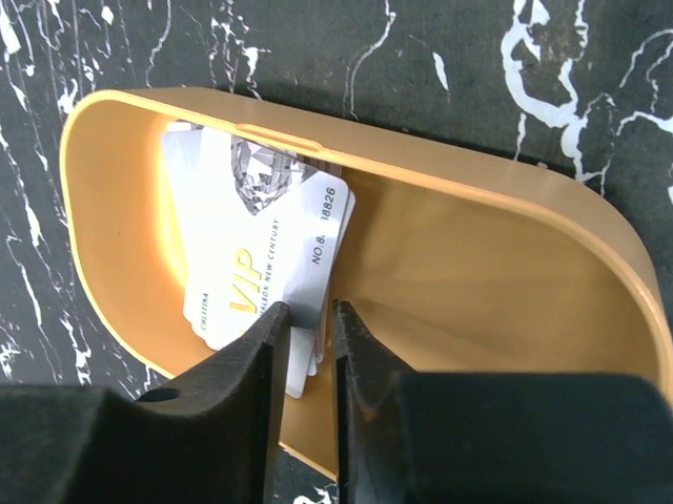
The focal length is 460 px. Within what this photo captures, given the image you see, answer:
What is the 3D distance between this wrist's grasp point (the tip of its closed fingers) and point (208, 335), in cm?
5.0

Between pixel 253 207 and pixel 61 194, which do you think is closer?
pixel 253 207

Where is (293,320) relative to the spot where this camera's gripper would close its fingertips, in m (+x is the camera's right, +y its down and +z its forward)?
(-0.005, 0.004, 0.002)

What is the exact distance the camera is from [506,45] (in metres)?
0.116

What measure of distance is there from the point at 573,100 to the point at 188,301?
14.3 centimetres

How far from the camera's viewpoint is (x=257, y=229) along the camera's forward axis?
0.476 ft

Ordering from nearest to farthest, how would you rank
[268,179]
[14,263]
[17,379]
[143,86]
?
[268,179] → [143,86] → [14,263] → [17,379]

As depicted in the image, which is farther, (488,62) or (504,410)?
(488,62)

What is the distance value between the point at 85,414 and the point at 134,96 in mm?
119

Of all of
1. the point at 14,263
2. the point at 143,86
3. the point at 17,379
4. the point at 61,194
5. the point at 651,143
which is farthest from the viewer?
the point at 17,379

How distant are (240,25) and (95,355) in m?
0.239

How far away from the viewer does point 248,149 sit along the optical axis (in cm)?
13.6

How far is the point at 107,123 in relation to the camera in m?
0.155

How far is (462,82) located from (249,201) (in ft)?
0.232

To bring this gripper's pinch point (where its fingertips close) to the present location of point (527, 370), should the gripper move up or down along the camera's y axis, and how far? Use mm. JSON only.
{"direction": "down", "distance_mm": 19}

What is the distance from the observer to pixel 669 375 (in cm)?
8.2

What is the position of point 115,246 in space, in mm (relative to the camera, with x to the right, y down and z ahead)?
(-90, -2, 184)

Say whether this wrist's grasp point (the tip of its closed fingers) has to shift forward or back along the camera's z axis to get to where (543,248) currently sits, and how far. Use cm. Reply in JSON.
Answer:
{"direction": "back", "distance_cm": 2.3}

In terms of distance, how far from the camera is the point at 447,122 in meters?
0.130

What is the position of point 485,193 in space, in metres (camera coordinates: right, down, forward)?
(0.030, -0.012, 0.091)

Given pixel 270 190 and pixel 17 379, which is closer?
pixel 270 190

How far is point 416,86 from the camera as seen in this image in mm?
131

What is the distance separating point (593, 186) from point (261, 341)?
0.302 feet

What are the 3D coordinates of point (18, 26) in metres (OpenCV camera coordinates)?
(-0.154, -0.109, 0.217)

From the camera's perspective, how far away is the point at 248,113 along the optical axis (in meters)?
0.126

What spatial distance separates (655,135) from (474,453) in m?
0.109

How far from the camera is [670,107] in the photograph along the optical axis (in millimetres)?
104
